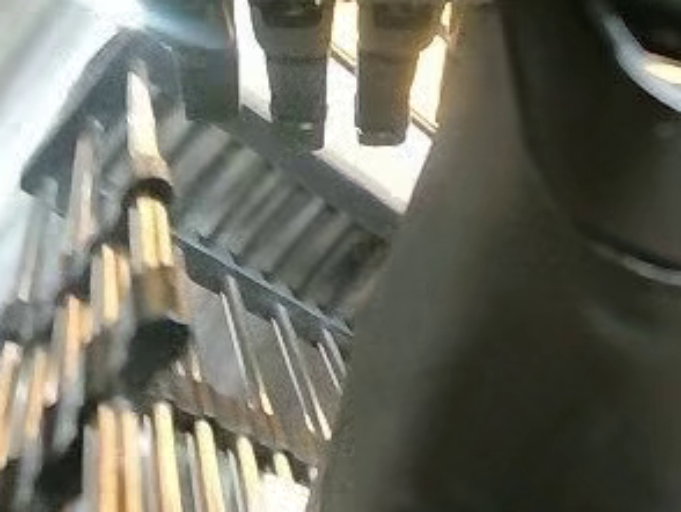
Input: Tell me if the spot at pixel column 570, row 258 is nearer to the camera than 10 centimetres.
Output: yes
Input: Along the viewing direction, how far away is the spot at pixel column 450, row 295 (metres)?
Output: 0.061 metres
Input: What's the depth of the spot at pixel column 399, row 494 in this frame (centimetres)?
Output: 7.4 centimetres
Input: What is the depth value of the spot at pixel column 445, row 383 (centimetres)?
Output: 6.4 centimetres
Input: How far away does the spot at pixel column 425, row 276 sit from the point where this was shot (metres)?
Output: 0.064 metres
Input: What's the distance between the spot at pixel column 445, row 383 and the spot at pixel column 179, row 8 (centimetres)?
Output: 4.9 centimetres
